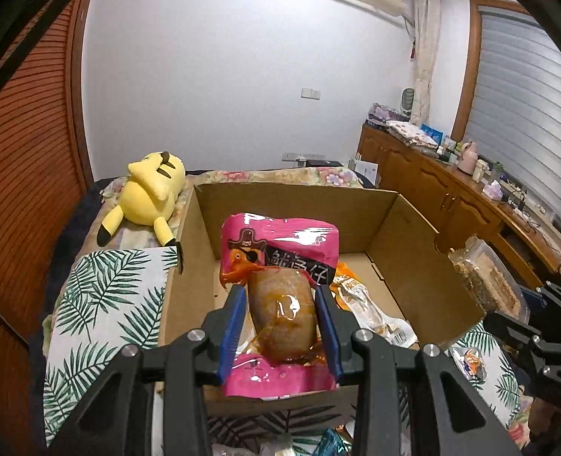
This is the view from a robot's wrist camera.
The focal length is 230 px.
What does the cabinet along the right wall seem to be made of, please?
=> Wood
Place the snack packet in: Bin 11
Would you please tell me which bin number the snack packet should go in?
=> The snack packet should go in bin 11.
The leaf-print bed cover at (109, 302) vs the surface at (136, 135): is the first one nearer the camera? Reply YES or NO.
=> YES
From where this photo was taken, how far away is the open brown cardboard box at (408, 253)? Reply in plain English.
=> The scene depth at the open brown cardboard box at (408, 253) is 300 mm.
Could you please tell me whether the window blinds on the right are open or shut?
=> Shut
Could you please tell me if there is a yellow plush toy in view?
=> Yes, there is.
